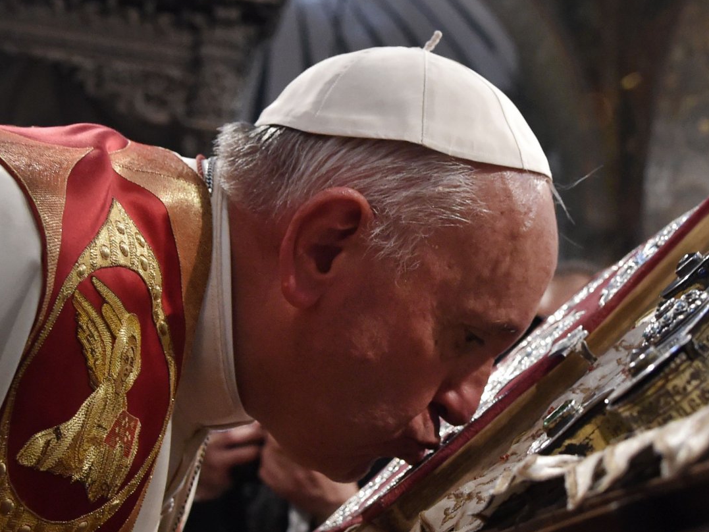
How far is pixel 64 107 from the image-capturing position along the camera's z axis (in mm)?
5146

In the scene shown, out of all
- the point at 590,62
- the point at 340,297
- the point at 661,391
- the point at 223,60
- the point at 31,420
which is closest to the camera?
the point at 661,391

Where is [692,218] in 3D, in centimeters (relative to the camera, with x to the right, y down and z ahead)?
(40, -6, 135)

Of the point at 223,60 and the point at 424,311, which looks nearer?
the point at 424,311

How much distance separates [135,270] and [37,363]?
0.50 feet

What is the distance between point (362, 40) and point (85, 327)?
10959 mm

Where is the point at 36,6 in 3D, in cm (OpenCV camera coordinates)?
(-124, -102, 466)

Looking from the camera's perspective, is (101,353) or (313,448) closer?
(101,353)

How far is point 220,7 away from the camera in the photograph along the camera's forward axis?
180 inches

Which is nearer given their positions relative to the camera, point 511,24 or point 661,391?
point 661,391

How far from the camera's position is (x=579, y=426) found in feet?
3.18

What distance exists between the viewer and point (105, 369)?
3.76 feet

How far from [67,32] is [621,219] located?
5.01m

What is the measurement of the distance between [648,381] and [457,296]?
0.38m

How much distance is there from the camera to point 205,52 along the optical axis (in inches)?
179

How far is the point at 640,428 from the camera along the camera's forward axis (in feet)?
3.08

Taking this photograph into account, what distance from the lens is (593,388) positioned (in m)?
1.12

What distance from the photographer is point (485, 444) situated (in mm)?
1255

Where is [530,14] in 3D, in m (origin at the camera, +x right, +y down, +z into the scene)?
(1.39, -1.99, 9.04)

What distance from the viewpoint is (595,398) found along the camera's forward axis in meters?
1.00

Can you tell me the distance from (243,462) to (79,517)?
123 cm

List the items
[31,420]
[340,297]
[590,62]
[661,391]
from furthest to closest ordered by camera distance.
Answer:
[590,62] → [340,297] → [31,420] → [661,391]

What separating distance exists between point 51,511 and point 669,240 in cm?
74
